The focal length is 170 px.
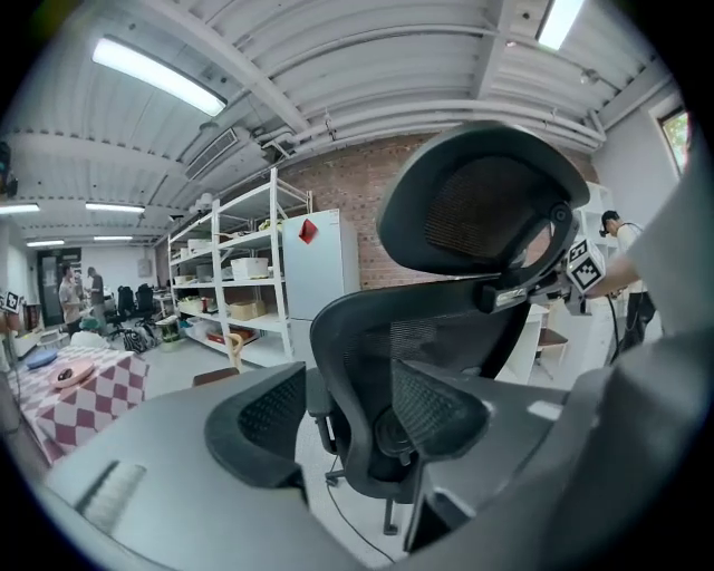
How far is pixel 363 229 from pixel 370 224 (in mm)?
96

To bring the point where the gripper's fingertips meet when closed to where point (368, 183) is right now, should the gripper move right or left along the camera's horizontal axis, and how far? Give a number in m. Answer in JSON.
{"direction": "right", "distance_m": 0.162}

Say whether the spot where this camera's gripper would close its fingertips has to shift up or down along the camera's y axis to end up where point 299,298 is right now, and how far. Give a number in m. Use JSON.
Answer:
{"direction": "down", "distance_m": 0.077}

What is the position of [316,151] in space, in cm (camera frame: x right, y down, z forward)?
(-45.3, -162.6, 174.2)

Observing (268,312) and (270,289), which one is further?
(270,289)

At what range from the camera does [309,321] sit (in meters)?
1.34

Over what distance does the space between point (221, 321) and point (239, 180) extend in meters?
2.10

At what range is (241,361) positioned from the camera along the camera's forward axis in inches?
69.50

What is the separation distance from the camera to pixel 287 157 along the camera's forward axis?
1709 mm

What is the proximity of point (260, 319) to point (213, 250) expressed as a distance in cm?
100.4

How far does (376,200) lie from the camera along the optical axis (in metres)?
1.67

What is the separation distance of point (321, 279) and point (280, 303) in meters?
0.43

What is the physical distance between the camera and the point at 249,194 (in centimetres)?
135.6

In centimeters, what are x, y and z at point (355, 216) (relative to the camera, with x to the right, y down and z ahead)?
(2.5, -71.5, 175.7)

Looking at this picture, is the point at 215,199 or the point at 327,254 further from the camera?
the point at 215,199

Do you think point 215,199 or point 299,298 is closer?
point 299,298

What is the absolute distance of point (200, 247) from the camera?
1.80 meters

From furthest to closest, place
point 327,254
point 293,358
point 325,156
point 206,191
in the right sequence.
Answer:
point 206,191 → point 325,156 → point 293,358 → point 327,254

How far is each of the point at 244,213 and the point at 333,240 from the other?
1.47m

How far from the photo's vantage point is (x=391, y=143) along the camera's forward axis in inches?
60.55

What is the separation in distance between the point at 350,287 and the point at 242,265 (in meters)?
1.10

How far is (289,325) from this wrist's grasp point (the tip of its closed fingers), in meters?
1.47

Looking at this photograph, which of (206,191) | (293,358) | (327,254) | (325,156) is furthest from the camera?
(206,191)

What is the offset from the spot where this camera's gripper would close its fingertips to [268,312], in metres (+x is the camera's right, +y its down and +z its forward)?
(-1.022, 0.311, 1.764)

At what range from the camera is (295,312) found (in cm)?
137.1

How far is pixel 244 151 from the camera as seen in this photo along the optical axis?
1497 millimetres

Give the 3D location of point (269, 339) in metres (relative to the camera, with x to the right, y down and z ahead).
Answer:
(-1.146, 0.786, 2.104)
